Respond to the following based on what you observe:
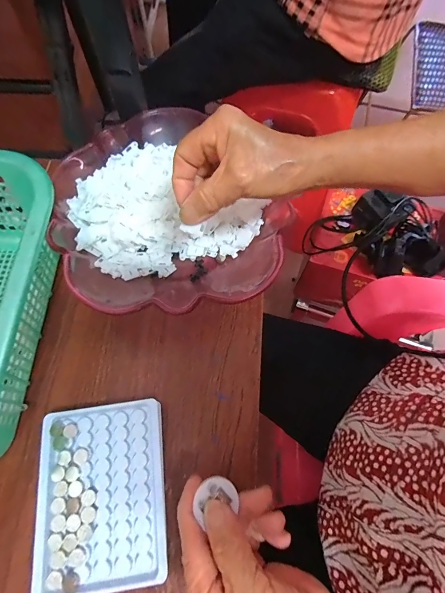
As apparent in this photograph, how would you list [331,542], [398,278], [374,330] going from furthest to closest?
[374,330] → [398,278] → [331,542]

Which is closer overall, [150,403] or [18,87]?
[150,403]

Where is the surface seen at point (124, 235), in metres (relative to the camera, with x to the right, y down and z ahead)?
(-0.104, -0.065, 0.339)

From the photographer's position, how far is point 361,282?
0.58 meters

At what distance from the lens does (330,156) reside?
0.780ft

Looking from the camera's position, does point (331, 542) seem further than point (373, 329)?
No

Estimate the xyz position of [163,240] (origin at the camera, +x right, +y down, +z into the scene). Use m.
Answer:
(-0.065, -0.062, 0.355)

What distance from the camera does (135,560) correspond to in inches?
9.65

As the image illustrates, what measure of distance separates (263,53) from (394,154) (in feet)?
1.44

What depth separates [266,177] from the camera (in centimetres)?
23.1

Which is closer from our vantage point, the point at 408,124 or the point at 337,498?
the point at 408,124

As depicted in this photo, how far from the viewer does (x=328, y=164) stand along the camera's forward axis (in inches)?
9.42

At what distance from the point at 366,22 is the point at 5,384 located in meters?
0.66

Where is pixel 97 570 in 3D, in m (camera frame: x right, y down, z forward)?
(-0.094, 0.207, 0.243)

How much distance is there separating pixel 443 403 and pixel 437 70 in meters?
0.94

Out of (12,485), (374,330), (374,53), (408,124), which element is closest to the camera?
(408,124)

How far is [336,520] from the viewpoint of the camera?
1.036 ft

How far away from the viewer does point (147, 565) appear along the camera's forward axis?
244 millimetres

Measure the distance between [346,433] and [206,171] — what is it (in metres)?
0.31

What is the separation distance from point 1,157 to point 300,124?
565 mm

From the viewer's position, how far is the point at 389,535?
256mm

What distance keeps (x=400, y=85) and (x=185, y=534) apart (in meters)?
1.35

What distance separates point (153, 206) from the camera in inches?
13.77
